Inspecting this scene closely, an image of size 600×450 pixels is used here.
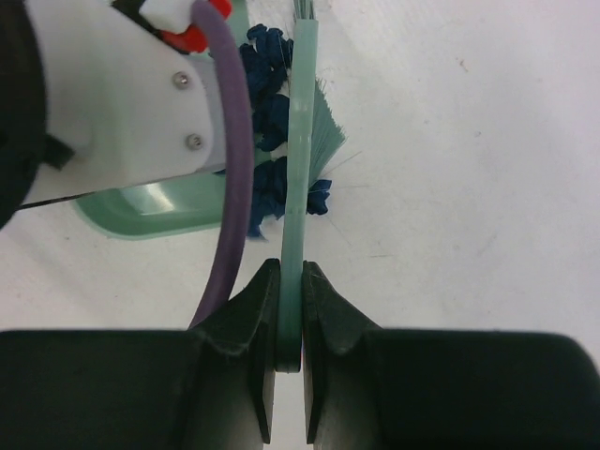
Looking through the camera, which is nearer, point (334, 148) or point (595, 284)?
point (334, 148)

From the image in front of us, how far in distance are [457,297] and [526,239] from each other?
6.9 centimetres

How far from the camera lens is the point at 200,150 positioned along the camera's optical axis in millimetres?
126

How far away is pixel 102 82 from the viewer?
4.15 inches

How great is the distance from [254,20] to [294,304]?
19.0 cm

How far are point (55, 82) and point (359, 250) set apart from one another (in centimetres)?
21.8

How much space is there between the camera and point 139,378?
0.03 metres

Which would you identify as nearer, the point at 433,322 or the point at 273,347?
the point at 273,347

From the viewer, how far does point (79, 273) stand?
27.2cm

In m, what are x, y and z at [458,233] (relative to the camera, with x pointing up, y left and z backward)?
(-0.008, -0.123, -0.280)

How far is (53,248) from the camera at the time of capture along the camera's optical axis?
266 mm

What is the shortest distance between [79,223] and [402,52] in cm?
25.2

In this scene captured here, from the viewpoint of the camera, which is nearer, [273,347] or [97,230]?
[273,347]

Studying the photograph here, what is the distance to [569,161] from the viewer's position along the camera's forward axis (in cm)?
26.9

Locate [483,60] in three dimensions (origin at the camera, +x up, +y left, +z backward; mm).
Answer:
(110, -124, -245)

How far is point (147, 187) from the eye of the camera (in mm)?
256

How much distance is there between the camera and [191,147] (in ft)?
0.41
